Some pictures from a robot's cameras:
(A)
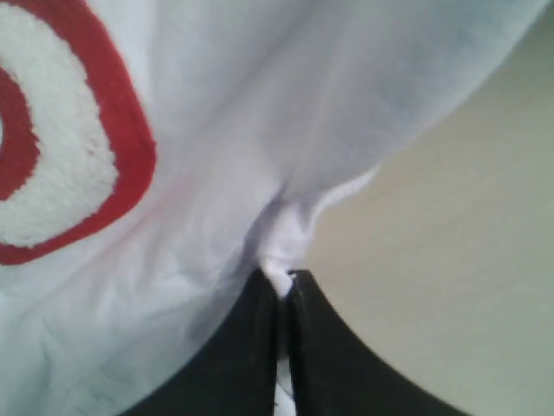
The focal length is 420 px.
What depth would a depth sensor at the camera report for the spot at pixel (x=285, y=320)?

Around 107 mm.

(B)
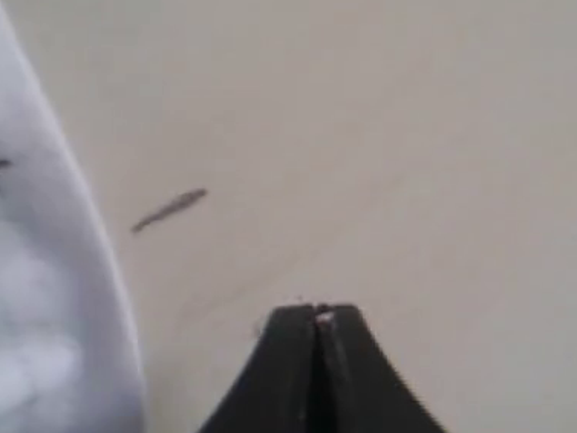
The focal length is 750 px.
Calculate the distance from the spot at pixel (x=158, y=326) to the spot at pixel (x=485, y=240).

About 75 mm apart.

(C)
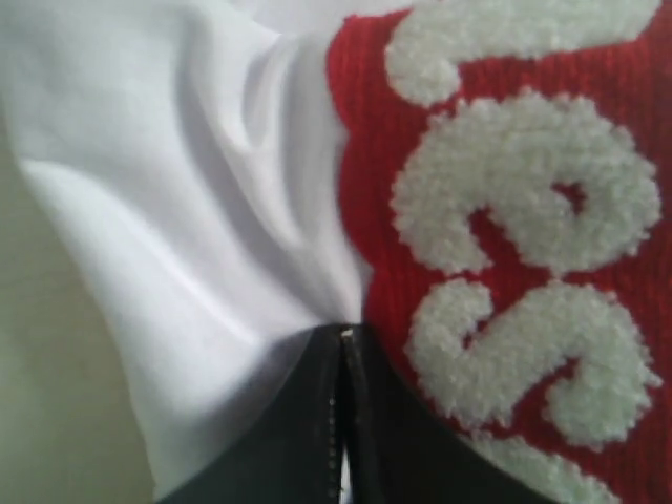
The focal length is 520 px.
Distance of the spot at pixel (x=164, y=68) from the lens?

103 mm from the camera.

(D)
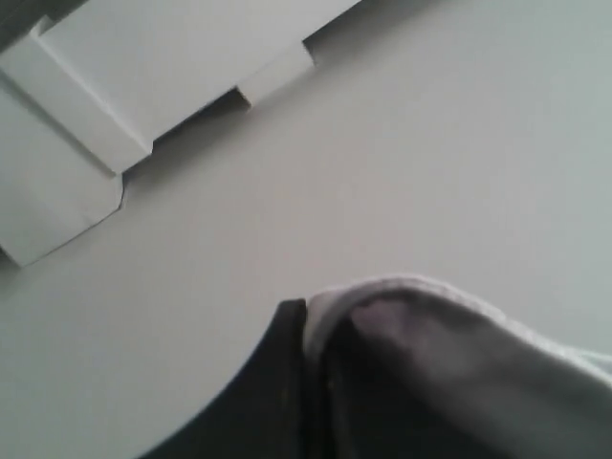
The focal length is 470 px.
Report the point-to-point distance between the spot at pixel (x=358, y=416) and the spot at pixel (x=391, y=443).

I'd say 8 mm.

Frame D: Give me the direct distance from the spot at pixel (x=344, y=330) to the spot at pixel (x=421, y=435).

I'd say 36 mm.

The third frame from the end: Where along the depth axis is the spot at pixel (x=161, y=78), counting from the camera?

That's 127 mm.

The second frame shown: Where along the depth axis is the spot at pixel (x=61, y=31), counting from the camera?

Maybe 118 mm.

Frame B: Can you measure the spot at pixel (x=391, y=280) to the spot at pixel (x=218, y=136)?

Roughly 53 mm.

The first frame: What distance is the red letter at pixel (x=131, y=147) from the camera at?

The camera is 110 mm from the red letter at pixel (x=131, y=147).

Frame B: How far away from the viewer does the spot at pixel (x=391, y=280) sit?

163 mm, roughly.

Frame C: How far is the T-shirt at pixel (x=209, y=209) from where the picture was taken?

Estimated at 105 mm.

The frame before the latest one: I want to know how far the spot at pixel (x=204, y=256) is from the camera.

The spot at pixel (x=204, y=256) sits about 105 mm away.

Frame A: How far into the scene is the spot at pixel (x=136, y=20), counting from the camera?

Somewhere near 103 mm.

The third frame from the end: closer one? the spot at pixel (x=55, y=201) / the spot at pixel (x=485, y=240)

The spot at pixel (x=55, y=201) is closer to the camera.

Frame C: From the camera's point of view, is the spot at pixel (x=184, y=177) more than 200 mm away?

no

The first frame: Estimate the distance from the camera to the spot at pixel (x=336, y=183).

Depth: 114 mm.

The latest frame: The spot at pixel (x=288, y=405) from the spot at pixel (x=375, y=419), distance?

Roughly 13 mm.

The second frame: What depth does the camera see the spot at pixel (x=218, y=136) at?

Roughly 135 mm.

